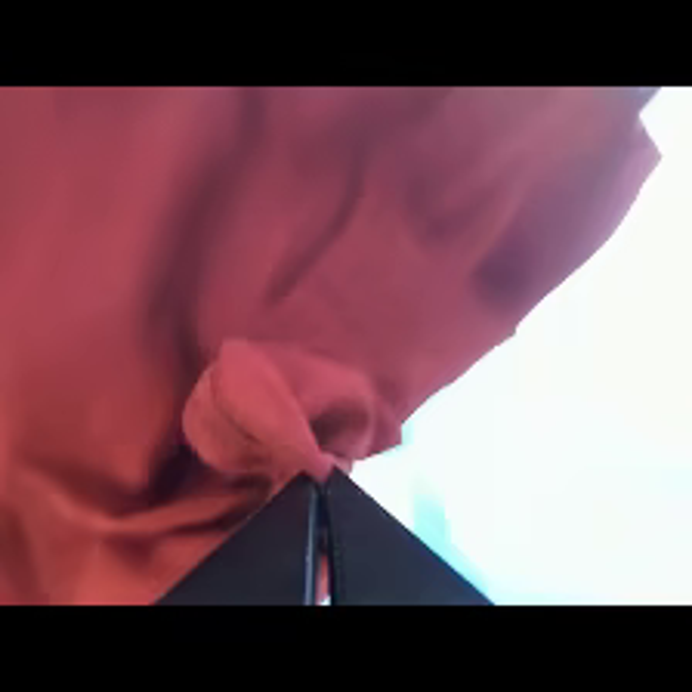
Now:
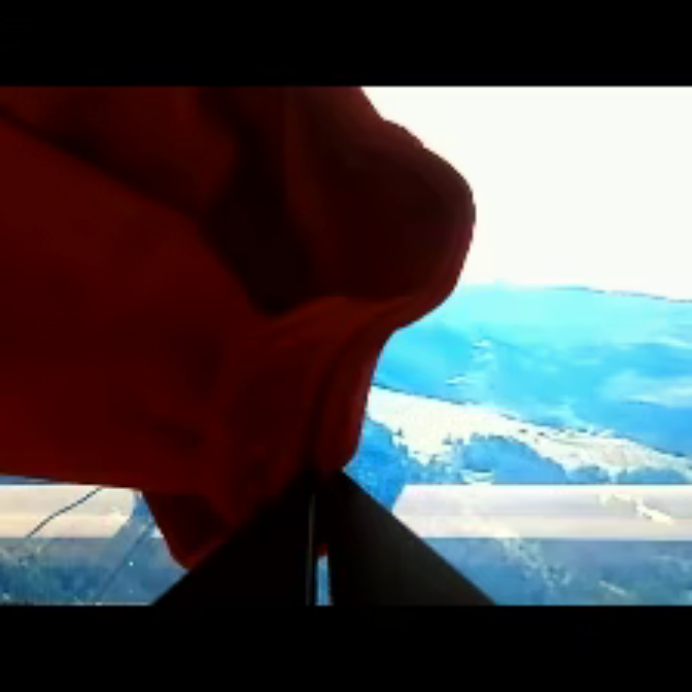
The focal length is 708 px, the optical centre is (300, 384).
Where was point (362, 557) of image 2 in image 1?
on the gripper
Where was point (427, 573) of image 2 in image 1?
on the gripper
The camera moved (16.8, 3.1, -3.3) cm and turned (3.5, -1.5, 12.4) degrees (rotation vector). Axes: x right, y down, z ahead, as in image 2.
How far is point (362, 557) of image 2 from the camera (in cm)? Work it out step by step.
Match in image 1: it moves with the camera, so can't triangulate
Depth by eye ≈ 13.9 cm
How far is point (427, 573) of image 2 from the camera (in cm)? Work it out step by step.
Match in image 1: it moves with the camera, so can't triangulate
Depth by eye ≈ 13.2 cm
